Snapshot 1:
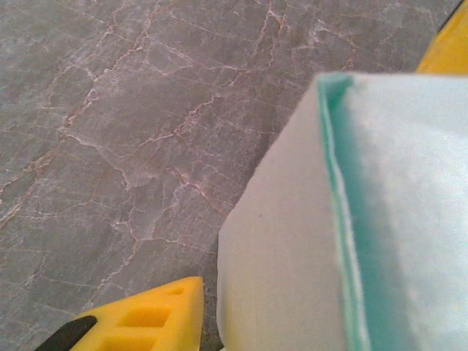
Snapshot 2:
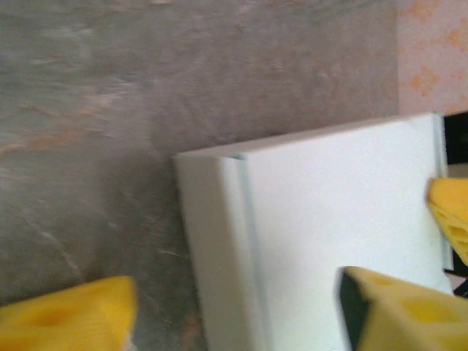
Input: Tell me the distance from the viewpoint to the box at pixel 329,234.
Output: 11.5 cm
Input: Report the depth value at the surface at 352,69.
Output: 31.0 cm
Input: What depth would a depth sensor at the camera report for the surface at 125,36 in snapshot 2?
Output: 10.3 cm
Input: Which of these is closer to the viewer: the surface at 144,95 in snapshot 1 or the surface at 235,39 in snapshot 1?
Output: The surface at 144,95 in snapshot 1
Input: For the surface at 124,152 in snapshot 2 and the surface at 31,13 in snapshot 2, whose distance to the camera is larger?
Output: The surface at 124,152 in snapshot 2
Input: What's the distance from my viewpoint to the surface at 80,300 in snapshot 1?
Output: 10.7 cm
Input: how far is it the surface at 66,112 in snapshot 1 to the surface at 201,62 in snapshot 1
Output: 7.4 cm
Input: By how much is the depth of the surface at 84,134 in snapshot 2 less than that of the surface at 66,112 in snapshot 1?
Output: 4.4 cm
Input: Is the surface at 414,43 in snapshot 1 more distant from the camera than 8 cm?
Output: Yes
